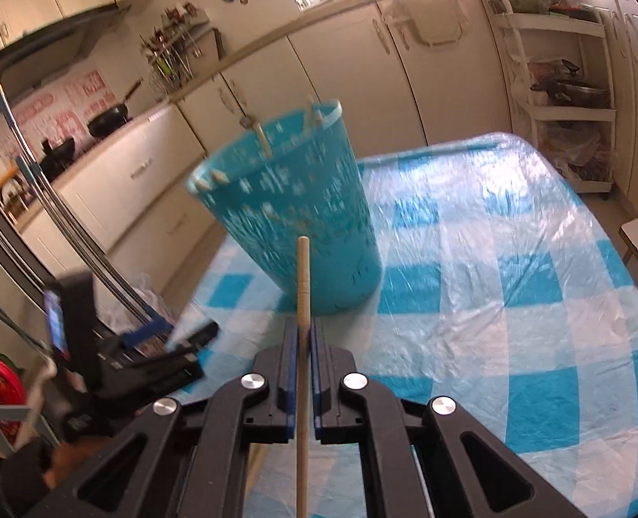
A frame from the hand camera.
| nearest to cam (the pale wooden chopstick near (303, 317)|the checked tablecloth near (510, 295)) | The pale wooden chopstick. |
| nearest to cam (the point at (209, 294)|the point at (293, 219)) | The point at (293, 219). |
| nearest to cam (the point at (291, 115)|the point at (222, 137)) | The point at (291, 115). |
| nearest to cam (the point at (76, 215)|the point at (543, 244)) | The point at (543, 244). |
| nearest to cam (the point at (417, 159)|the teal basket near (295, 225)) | The teal basket near (295, 225). |
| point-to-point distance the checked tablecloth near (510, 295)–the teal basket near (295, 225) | 7.0 in. |
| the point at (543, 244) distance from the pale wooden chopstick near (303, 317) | 9.3 in. |
